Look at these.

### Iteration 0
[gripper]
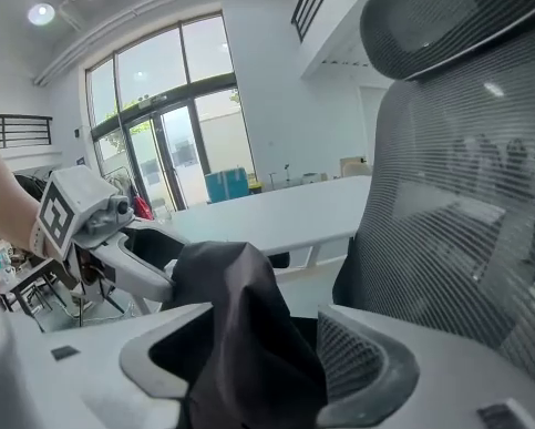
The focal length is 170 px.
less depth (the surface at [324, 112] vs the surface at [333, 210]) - the surface at [333, 210]

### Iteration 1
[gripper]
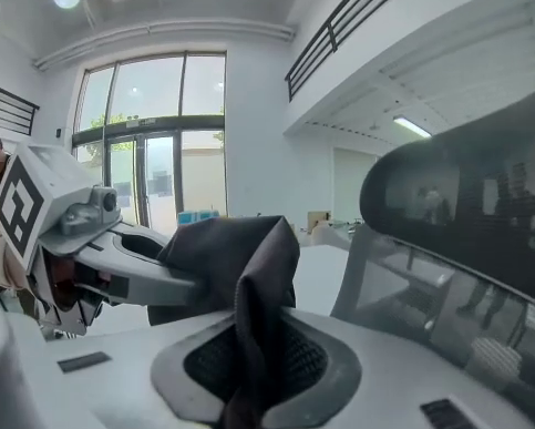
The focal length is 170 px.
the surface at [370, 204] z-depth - 27 cm
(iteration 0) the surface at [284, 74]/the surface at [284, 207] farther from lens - the surface at [284, 74]
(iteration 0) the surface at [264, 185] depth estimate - 308 cm
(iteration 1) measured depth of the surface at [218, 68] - 283 cm
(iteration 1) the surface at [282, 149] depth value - 322 cm
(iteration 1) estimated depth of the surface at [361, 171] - 388 cm
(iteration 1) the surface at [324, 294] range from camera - 52 cm
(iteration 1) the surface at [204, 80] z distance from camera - 280 cm
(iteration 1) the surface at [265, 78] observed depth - 290 cm
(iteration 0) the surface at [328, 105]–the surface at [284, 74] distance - 98 cm
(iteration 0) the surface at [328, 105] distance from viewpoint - 274 cm
